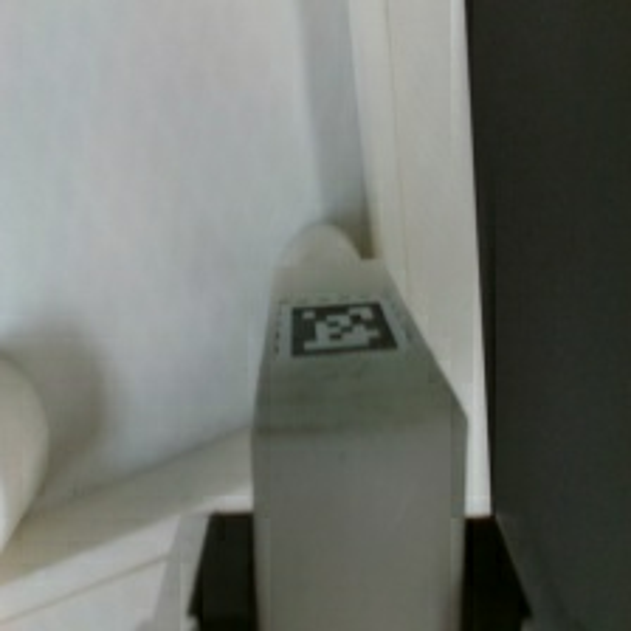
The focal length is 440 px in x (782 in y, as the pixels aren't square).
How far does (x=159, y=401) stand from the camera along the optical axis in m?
0.155

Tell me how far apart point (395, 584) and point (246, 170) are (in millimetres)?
98

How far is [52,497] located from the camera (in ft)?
0.516

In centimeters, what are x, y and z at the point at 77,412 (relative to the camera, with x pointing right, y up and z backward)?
(-8.3, -2.0, -15.3)

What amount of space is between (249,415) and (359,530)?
0.321ft

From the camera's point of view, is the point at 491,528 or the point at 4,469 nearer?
the point at 491,528

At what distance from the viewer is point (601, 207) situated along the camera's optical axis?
6.34 inches

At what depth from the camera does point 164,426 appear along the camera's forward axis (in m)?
0.156

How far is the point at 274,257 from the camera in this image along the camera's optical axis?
5.90 inches

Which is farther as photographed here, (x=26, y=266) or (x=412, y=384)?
(x=26, y=266)

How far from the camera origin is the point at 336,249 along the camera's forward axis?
5.60 inches

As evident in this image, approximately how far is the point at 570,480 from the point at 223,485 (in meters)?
0.136

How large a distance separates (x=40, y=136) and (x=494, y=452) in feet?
0.555

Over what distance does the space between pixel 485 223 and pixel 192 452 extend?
0.370ft

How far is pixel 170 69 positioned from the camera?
13.8cm

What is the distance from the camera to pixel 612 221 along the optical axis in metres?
0.163

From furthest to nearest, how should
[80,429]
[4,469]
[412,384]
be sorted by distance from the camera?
1. [80,429]
2. [4,469]
3. [412,384]

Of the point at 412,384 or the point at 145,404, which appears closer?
the point at 412,384

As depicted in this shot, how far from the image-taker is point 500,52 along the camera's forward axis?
148 mm

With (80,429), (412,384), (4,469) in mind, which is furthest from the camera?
(80,429)

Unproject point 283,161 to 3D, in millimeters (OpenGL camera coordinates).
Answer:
(-12, 27, -145)

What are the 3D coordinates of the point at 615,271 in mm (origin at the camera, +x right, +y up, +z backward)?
(110, 8, -166)
